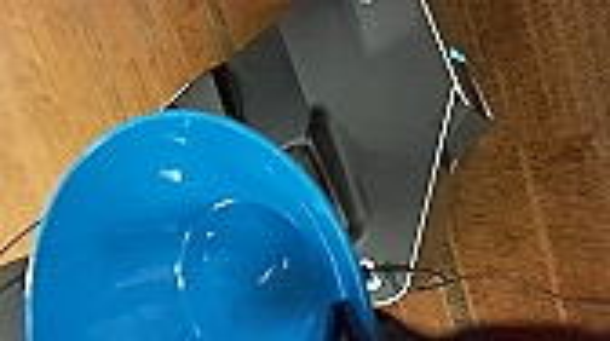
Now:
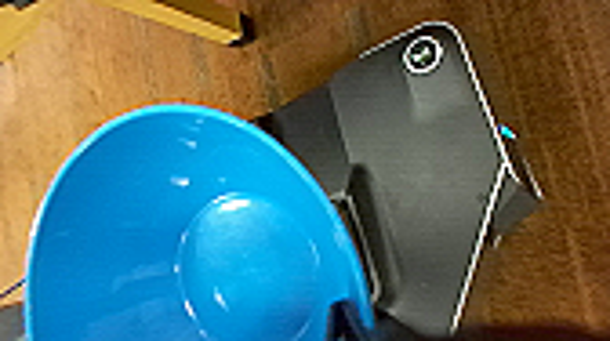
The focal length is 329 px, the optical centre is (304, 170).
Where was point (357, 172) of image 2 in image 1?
[316, 115]
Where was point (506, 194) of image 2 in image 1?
[457, 118]
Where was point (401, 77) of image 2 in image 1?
[350, 8]
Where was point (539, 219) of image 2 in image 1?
[491, 139]
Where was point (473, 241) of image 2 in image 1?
[429, 167]
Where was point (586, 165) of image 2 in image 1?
[535, 81]
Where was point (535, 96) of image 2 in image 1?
[487, 17]
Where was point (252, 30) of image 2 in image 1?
out of view
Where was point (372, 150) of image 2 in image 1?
[328, 89]
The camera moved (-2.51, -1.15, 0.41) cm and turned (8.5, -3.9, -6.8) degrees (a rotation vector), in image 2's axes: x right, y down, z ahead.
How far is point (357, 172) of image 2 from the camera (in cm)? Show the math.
Same point in image 1: (316, 115)
Lens distortion: small
With the camera's turn undone = (316, 115) rotated by (-8.5, 3.9, 6.8) degrees = (342, 167)
Shift in x = 342 - 357 = -15 px
Pixels from centre = 342 - 304 = 38 px
Depth = (focal length * move right - pixels from centre * move ahead) / shift = (329 * (-2.51) - 38 * 0.41) / (-15) = (-825.79 - 15.58) / (-15) = -841.37 / (-15) = 56.1 cm
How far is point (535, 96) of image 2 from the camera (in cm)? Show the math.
Same point in image 1: (487, 17)
Lens distortion: small
With the camera's turn undone = (487, 17) rotated by (-8.5, 3.9, 6.8) degrees = (521, 91)
Shift in x = 521 - 535 = -14 px
Pixels from centre = 521 - 304 = 217 px
Depth = (focal length * move right - pixels from centre * move ahead) / shift = (329 * (-2.51) - 217 * 0.41) / (-14) = (-825.79 - 88.97) / (-14) = -914.76 / (-14) = 65.3 cm
